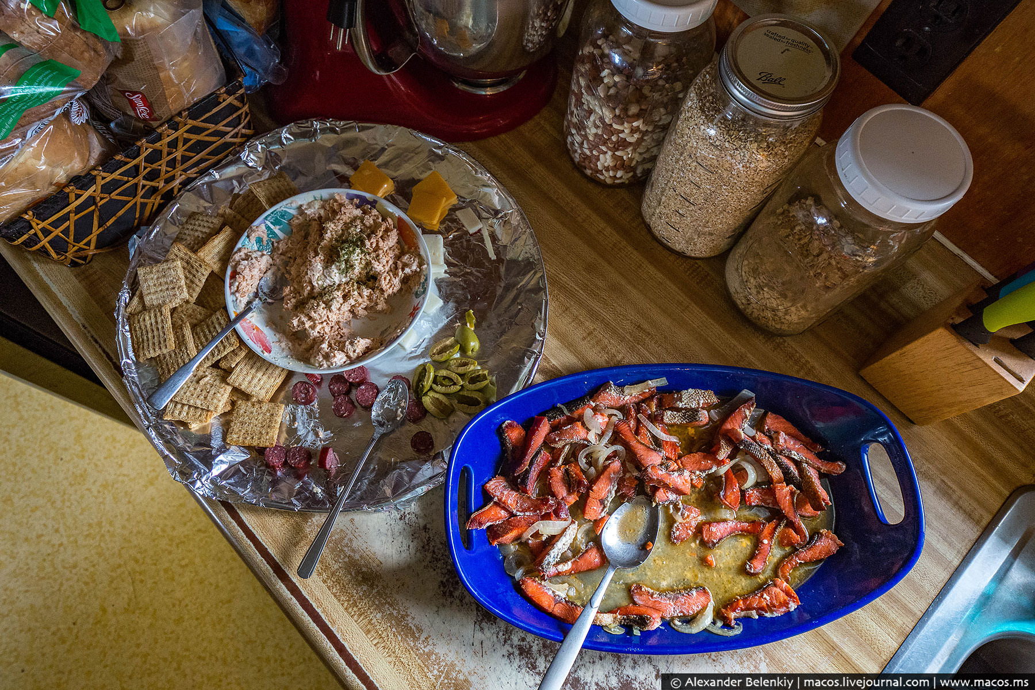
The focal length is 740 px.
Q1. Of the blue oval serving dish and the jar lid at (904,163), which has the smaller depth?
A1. jar lid

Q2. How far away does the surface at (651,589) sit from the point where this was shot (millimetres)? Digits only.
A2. 570

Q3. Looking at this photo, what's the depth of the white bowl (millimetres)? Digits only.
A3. 665

